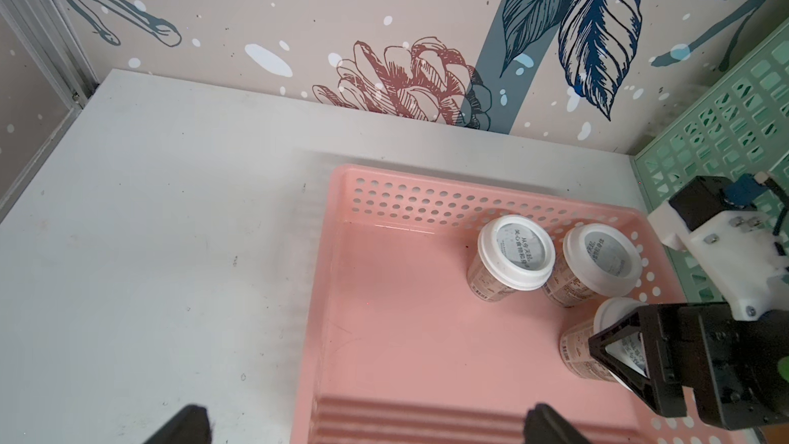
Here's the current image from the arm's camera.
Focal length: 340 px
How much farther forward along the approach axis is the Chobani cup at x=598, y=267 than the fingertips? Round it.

21 centimeters.

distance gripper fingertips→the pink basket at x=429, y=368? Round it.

26 centimeters.

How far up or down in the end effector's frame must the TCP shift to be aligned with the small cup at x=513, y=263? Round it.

Down 9 centimeters.

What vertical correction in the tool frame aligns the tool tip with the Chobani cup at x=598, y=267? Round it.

Down 10 centimeters.

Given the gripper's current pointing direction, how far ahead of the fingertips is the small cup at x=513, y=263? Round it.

21 centimeters.

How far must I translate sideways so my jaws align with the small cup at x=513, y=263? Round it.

Right 14 centimeters.

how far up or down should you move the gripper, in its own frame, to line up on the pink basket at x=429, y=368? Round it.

Down 18 centimeters.

